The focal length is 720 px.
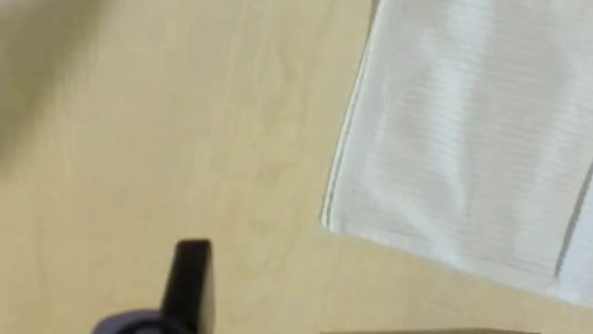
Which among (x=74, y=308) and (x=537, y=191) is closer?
(x=537, y=191)

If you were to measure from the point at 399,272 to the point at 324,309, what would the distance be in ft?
0.233

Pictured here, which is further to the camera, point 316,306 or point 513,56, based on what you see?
point 316,306

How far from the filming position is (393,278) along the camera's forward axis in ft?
1.894

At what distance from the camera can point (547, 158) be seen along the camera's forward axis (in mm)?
518

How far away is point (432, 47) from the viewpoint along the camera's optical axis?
1.667ft

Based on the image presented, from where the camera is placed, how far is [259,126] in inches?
21.84

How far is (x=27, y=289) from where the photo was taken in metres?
0.637

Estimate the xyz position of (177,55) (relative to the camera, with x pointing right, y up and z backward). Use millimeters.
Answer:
(-90, 84, -549)

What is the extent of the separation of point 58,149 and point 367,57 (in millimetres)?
264

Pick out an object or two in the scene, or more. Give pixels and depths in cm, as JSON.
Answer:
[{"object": "cloth", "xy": [489, 126], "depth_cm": 51.7}, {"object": "table", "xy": [233, 136], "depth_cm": 56.1}]

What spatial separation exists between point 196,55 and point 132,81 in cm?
5.7

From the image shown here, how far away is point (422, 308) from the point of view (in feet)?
1.911

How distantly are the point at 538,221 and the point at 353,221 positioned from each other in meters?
0.136

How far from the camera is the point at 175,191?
0.584 meters

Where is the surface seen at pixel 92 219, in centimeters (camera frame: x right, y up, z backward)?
(-17.3, -4.4, -60.5)

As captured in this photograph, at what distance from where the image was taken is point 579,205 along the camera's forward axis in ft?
1.720
